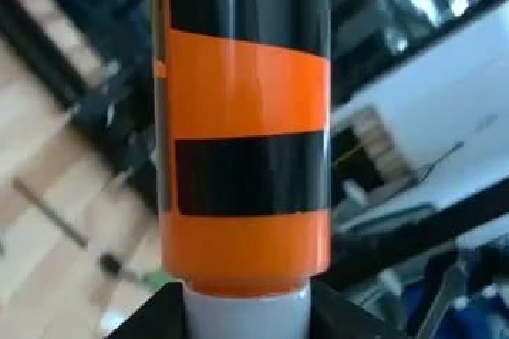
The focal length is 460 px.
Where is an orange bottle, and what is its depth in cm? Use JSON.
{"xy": [240, 13], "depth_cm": 7.6}
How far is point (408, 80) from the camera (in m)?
4.183
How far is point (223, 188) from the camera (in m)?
0.081
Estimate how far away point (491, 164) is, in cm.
419.7
